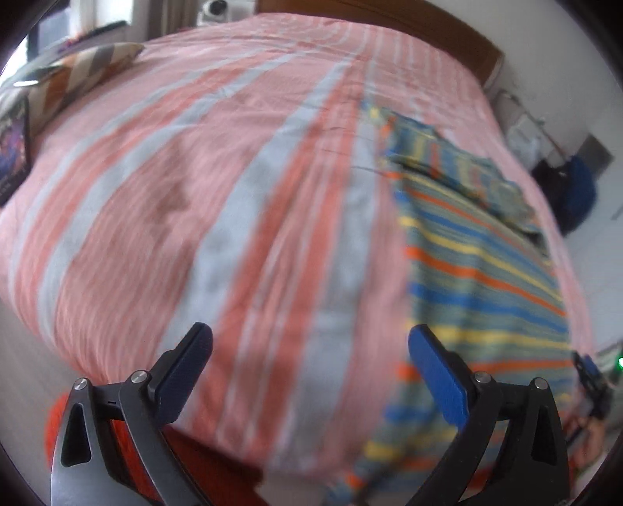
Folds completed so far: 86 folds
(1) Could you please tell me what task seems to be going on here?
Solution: A piece of striped cloth seems to be getting folded or straightened on a bed.
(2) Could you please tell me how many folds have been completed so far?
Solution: 86 folds
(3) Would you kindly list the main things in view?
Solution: Bed, sheet, headboard, cloth, pillow, gripper jaws, hand
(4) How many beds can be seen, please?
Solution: There is one bed in view.
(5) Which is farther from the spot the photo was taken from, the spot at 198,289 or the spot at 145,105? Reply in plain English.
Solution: The spot at 145,105 is further away.
